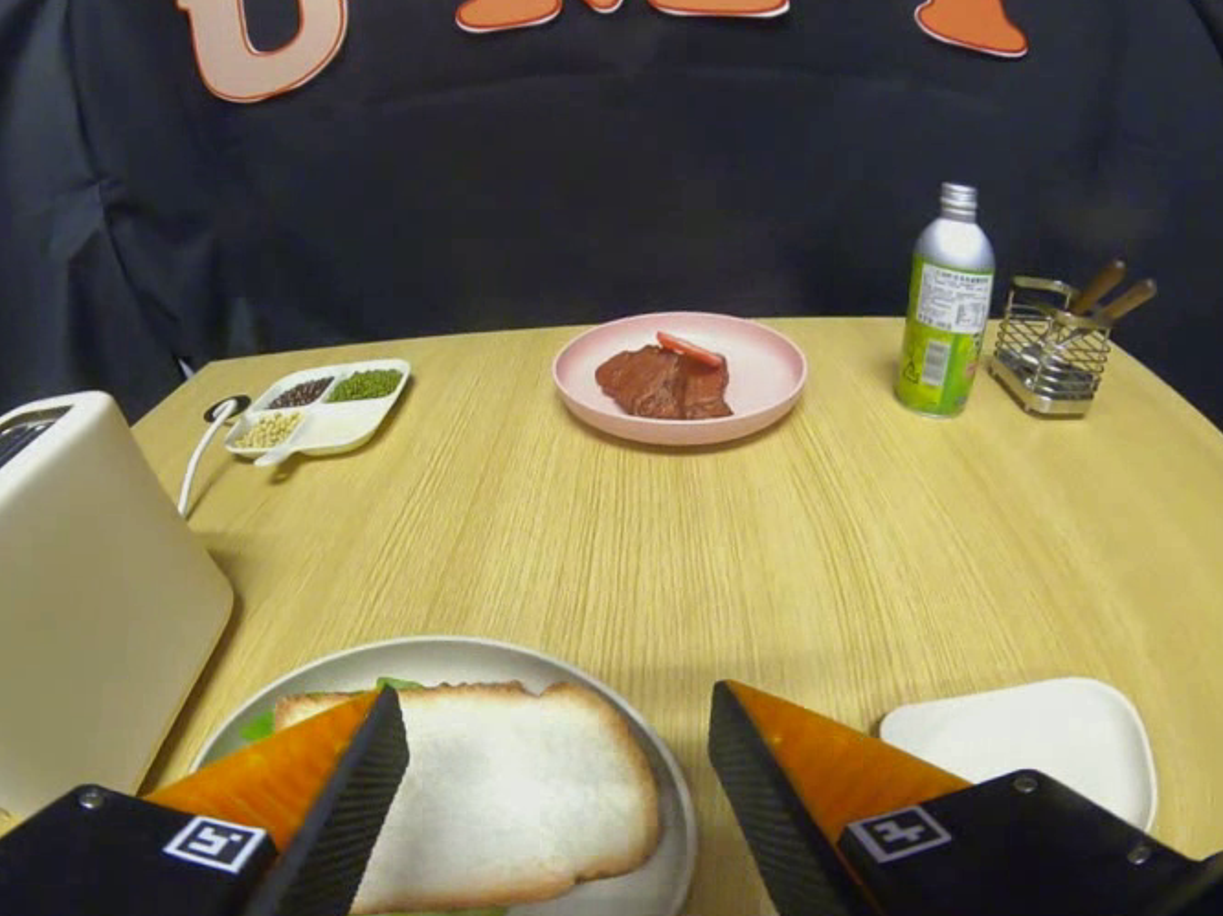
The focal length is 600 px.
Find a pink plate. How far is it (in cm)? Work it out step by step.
Pixel: (764, 358)
Endpoints: (555, 379), (805, 379)
Apparent span = 805 − 555 = 250 px
True span ≈ 20.8 cm
Depth = focal length × true span / apparent span = 600 × 20.8 / 250 = 49.9 cm
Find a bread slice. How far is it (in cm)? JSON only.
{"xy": [527, 808], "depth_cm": 17.8}
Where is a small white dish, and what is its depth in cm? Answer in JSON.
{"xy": [968, 738], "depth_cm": 18.0}
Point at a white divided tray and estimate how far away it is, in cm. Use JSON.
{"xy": [340, 423], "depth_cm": 47.9}
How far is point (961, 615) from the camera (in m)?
0.247
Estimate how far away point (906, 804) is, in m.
0.072
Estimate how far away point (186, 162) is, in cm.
70.4
